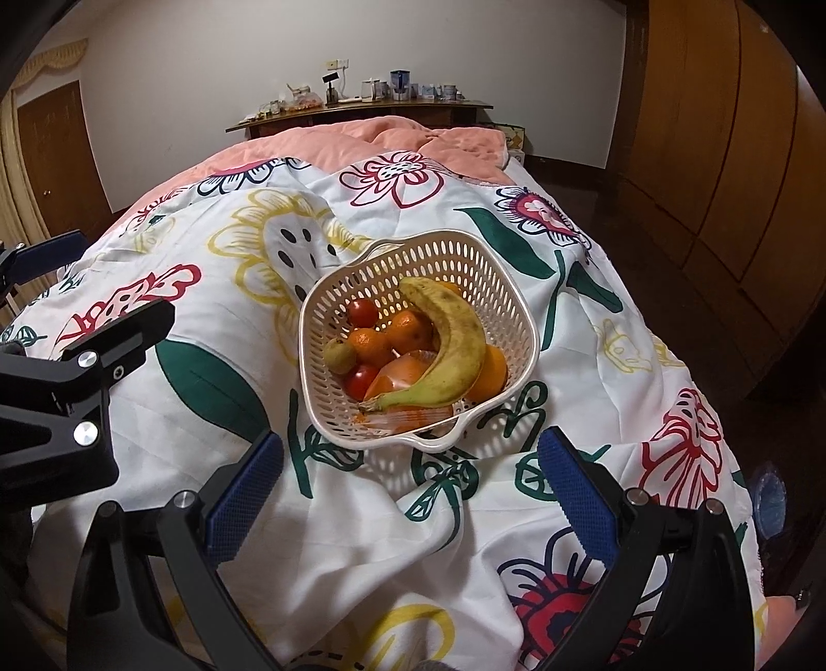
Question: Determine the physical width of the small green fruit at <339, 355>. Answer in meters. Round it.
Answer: 0.03 m

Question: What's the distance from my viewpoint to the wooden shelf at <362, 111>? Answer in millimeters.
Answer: 1901 mm

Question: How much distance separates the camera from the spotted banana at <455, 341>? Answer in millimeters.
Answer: 210 mm

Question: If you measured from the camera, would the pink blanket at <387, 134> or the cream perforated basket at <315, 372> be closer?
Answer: the cream perforated basket

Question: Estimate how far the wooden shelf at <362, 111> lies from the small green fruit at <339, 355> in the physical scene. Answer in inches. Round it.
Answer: 95 in

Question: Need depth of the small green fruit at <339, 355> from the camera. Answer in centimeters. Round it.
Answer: 25 cm

